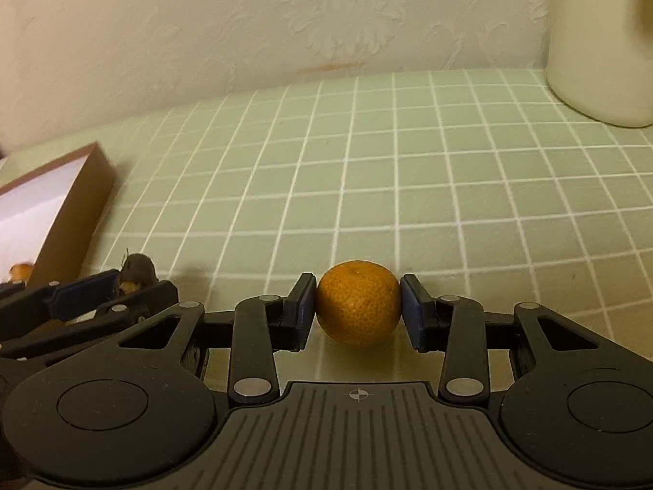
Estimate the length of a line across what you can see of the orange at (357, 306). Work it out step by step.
True size ~ 3.3 cm
Opposite edges: (357, 260), (357, 346)
Apparent size = 346 - 260 = 86 px
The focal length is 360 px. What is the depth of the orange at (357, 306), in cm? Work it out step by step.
Depth = focal length * true size / apparent size = 360 * 3.3 / 86 = 13.8 cm
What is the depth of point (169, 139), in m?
0.35
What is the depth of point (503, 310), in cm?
17.1
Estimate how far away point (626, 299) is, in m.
0.16
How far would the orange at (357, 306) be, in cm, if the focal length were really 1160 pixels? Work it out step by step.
Depth = focal length * true size / apparent size = 1160 * 3.3 / 86 = 44.5 cm
